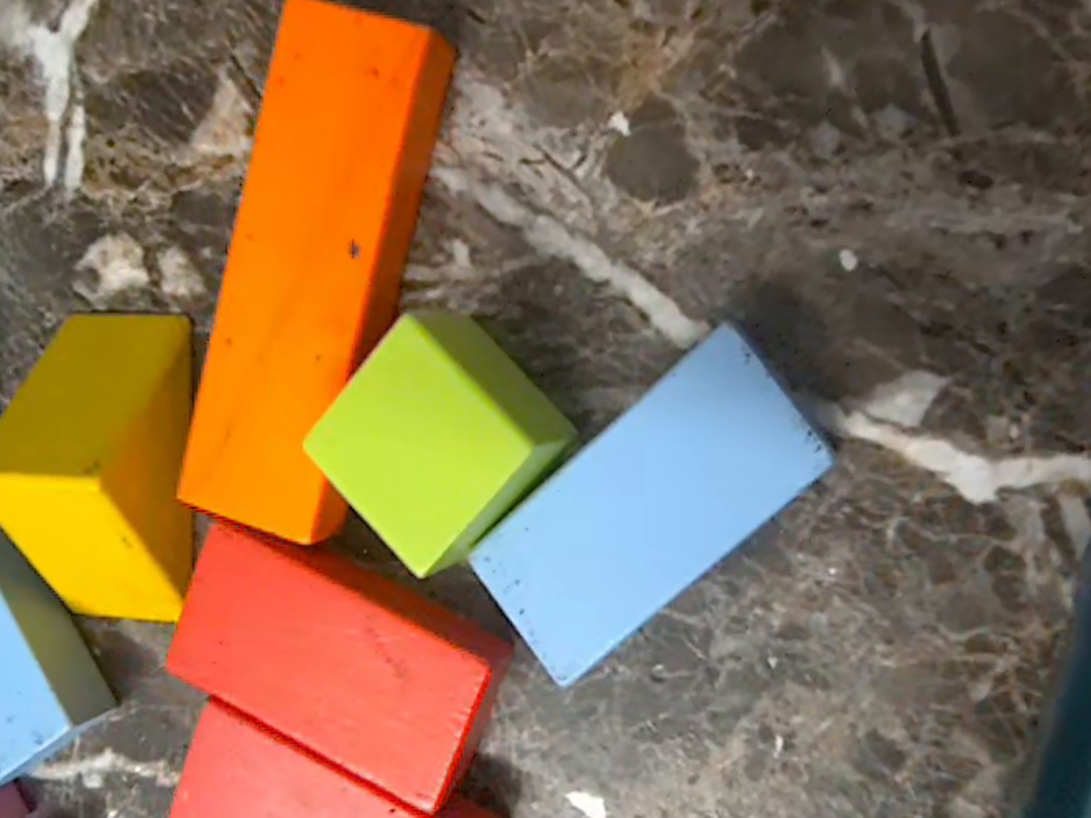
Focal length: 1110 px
A tray lid slides in from the camera's right side. Which is hidden last: the blue block at (696, 466) or the orange block at (356, 83)?
(a) the blue block (b) the orange block

b

Suppose the image is rotated 180 degrees. Which of the orange block at (356, 83) or the blue block at (696, 466) would end up nearer the top edge?
(a) the blue block (b) the orange block

a

When the wrist drifts left in the image from above the blue block at (696, 466), is it going away from or toward the orange block at (356, 83)?
(a) toward (b) away from

a

To crop the blue block at (696, 466) out of the photo while keeping the orange block at (356, 83), which edge should you trim from: bottom or top?
(a) top (b) bottom

b

